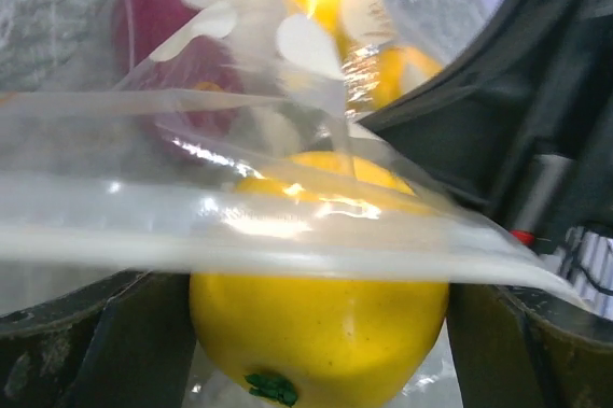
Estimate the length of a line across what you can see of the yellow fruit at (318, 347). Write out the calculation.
Actual size ≈ 6.4 cm
Opposite edges: (201, 343), (428, 352)
Size in pixels = √((428 - 201)² + (352 - 343)²) = 227 px
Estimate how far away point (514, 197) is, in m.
0.147
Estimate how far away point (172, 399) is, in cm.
11.5
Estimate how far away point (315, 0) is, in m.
0.177
